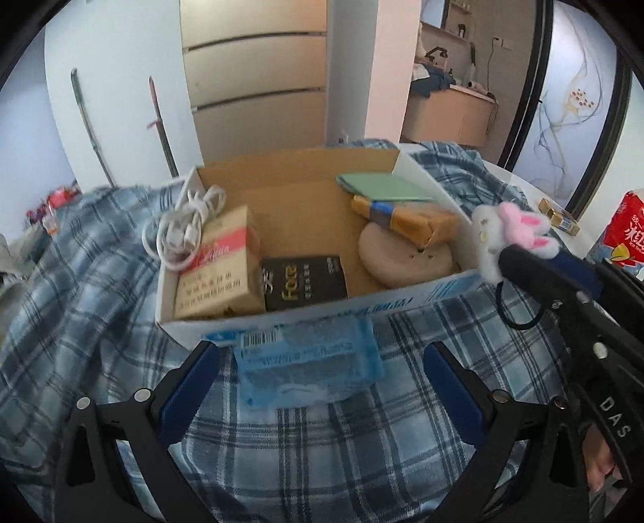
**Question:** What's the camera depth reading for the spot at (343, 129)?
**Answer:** Around 125.5 centimetres.

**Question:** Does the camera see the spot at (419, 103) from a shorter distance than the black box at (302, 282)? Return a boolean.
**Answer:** False

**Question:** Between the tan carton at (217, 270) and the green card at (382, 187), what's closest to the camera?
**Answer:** the tan carton

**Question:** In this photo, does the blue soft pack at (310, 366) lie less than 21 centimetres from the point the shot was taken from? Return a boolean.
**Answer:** True

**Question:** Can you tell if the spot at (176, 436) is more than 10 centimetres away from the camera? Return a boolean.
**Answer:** False

